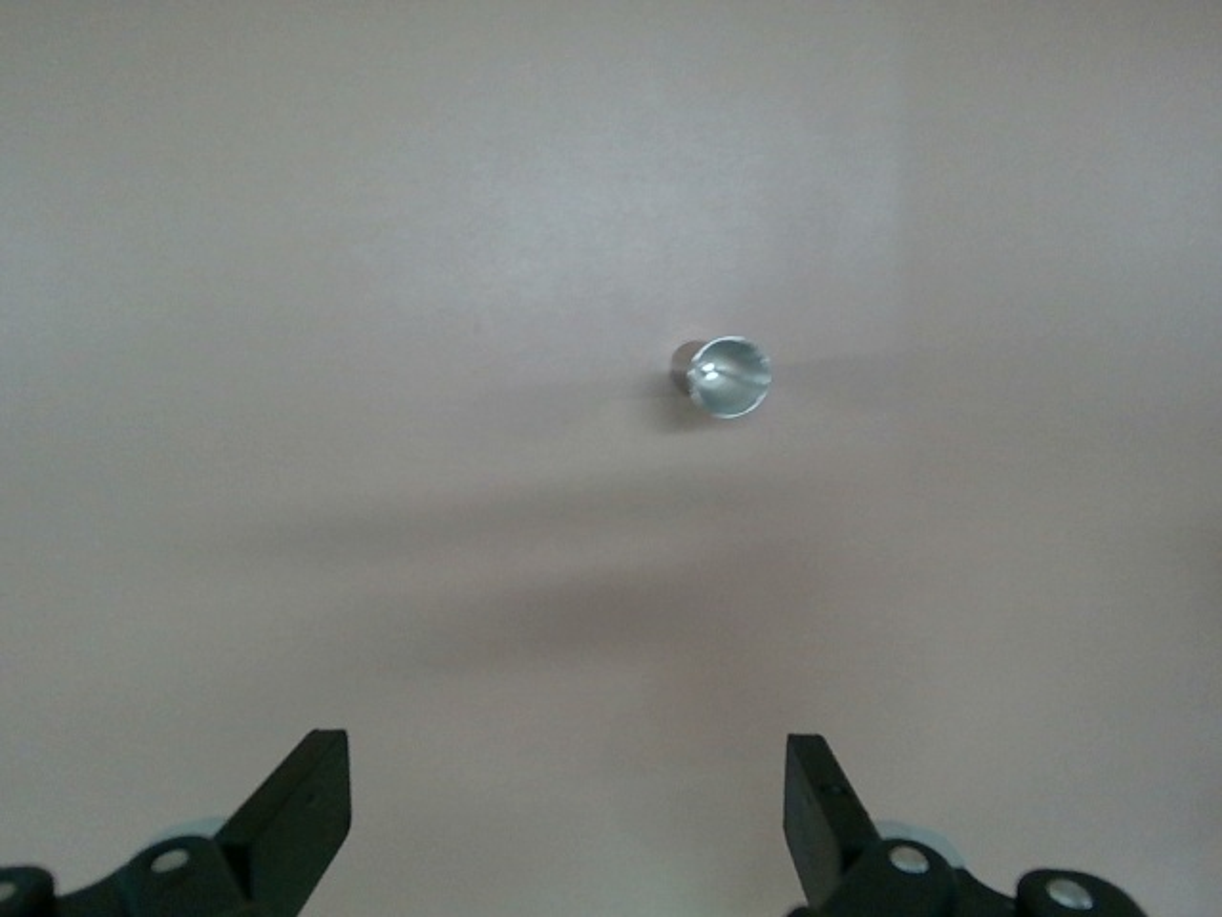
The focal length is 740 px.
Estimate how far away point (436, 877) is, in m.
0.608
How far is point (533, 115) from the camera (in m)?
0.515
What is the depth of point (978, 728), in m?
0.618
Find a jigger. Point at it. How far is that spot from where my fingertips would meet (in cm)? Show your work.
Where the fingertips would meet: at (571, 746), depth ~ 16.4 cm
Jigger: at (722, 373), depth ~ 44.6 cm
Forward = object depth - fingertip depth = 44.6 - 16.4 = 28.2 cm
Right of the fingertips ~ 7.3 cm
Down from the fingertips ~ -11.8 cm
Straight-line distance = sqrt(forward**2 + right**2 + down**2) = sqrt(28.2**2 + 7.3**2 + (-11.8)**2) = 31.4 cm
